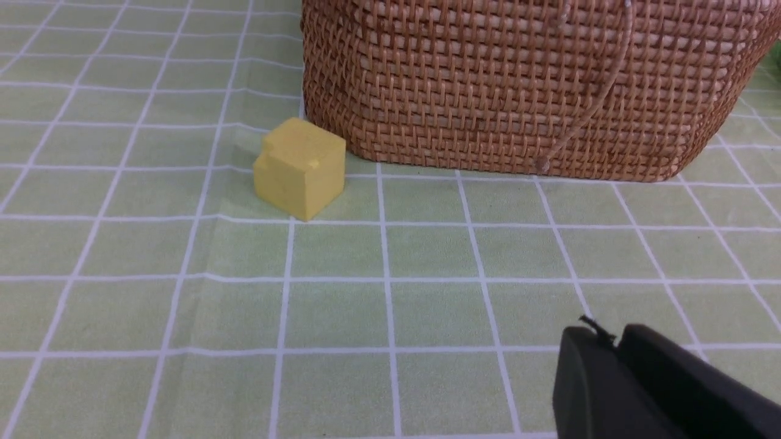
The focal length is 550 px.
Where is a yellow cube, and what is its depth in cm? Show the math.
Position in the image: (300, 166)
Edge pixels: (261, 150), (343, 189)
Span in the image = sqrt((343 - 261)**2 + (189 - 150)**2) = 91 px
Actual span ~ 4.8 cm
Distance = focal length * actual span / span in the image = 550 * 4.8 / 91 = 29.0 cm
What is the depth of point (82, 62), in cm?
37.7
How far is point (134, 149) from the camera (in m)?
0.318
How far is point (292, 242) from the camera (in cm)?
27.9
